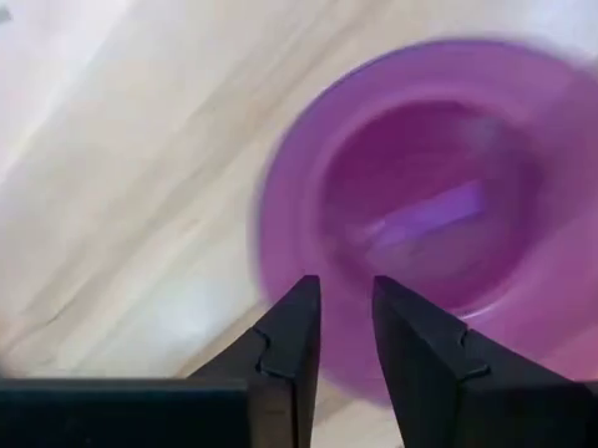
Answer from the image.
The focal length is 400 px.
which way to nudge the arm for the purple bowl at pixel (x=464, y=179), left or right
right
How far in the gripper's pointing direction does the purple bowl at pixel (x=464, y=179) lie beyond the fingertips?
roughly 6.3 centimeters
